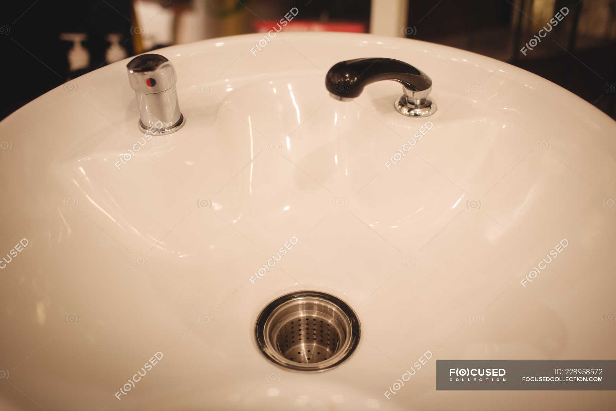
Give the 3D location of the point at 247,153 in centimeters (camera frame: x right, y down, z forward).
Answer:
(-7, -6, 54)

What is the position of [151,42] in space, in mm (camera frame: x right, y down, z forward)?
(-443, -461, 1296)

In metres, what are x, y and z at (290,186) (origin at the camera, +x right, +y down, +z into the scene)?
(-0.02, -0.02, 0.54)

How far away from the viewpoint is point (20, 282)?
0.37 m

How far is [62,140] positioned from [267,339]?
0.29 metres

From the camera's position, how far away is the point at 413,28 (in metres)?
1.47

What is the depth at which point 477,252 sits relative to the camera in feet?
1.55

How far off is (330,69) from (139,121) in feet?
0.74

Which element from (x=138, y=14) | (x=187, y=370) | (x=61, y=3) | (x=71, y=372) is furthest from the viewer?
(x=138, y=14)

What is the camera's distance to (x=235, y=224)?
522 millimetres

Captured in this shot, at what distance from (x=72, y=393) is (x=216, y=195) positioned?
0.25 metres

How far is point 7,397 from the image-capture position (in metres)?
0.27

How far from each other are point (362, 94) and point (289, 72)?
10 cm

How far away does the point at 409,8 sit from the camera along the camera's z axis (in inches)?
54.5

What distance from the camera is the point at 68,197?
0.45 m

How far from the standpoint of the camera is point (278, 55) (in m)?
0.59

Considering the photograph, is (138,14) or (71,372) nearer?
(71,372)

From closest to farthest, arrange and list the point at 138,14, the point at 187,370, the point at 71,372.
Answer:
the point at 71,372 → the point at 187,370 → the point at 138,14

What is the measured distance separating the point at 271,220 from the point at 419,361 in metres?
0.22

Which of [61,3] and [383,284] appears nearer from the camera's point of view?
[383,284]

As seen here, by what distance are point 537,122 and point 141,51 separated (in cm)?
99

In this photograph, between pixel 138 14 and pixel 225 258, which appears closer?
pixel 225 258

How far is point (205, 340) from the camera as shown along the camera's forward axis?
440 millimetres
